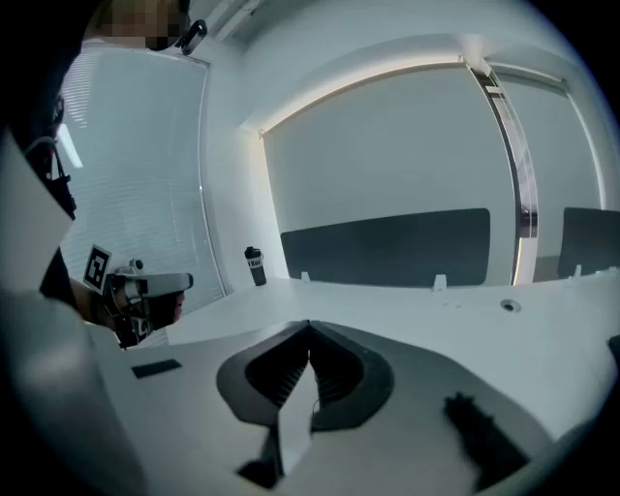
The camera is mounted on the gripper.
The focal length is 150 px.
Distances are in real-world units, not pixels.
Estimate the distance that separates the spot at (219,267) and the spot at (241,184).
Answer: 49.4 centimeters.
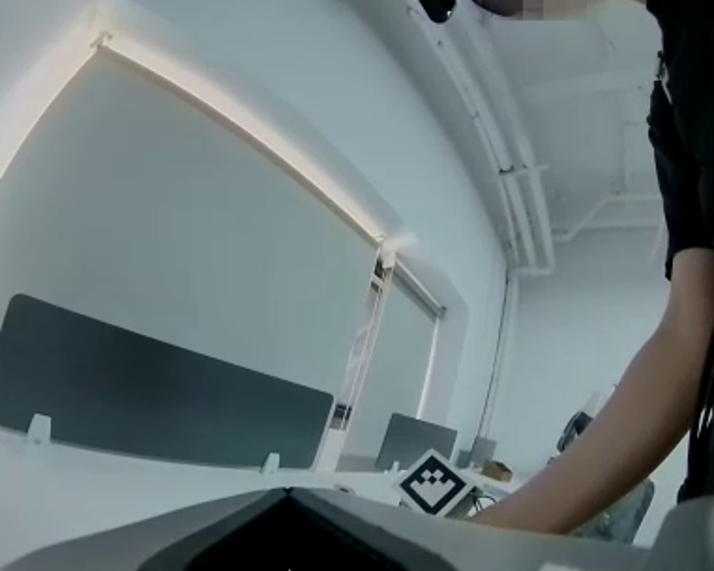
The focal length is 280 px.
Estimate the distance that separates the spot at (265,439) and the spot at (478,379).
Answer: 208.4 centimeters.
